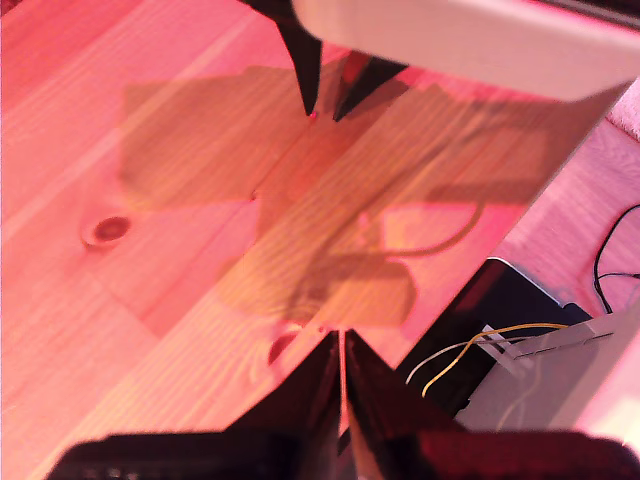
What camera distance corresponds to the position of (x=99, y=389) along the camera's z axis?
19.7 cm

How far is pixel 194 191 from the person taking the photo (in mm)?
221

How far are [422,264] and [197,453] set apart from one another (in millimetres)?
172

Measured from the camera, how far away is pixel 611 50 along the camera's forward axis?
0.217ft

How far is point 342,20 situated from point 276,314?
0.513 feet

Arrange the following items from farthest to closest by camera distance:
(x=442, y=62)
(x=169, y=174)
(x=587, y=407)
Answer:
1. (x=169, y=174)
2. (x=587, y=407)
3. (x=442, y=62)

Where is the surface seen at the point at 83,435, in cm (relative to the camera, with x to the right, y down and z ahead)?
(-10.3, 8.0, 19.2)

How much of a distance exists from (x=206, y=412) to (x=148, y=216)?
94 millimetres

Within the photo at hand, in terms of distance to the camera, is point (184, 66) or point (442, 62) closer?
point (442, 62)

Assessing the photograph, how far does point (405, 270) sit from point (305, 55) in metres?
0.105

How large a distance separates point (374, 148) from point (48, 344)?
176mm

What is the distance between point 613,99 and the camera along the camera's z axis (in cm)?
24.1

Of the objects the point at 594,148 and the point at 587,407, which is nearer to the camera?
the point at 587,407

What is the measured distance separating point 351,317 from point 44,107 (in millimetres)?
185

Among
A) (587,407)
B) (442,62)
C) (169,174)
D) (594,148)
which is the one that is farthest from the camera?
(594,148)

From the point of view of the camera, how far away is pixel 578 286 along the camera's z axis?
102.0 centimetres

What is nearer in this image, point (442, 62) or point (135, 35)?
point (442, 62)

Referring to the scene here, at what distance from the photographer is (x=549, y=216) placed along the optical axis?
106.0cm

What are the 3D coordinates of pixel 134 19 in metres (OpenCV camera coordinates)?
(-0.103, -0.121, 0.242)

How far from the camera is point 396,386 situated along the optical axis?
0.314 feet

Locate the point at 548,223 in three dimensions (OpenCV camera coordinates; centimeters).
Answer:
(51.4, -5.1, 105.5)

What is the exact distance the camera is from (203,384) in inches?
7.84

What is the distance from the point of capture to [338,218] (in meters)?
0.220
